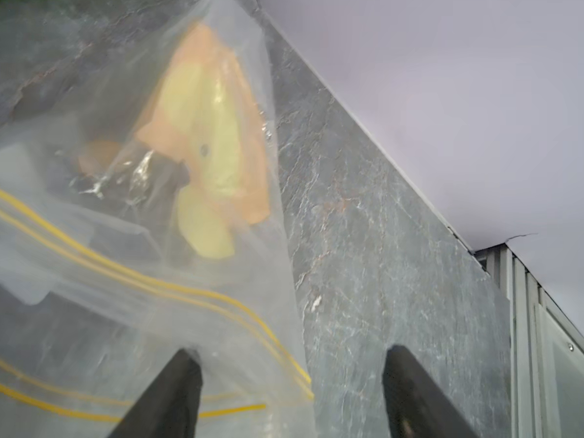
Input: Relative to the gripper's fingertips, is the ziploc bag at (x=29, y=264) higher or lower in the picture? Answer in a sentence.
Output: The ziploc bag at (x=29, y=264) is higher in the picture.
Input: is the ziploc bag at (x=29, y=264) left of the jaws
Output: Yep
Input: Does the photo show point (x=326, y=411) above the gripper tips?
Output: Nope.
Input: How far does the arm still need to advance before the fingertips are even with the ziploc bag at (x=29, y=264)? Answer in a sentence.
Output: In the gripper's forward direction, the gap from the tips to the ziploc bag at (x=29, y=264) measures 0.052 m.
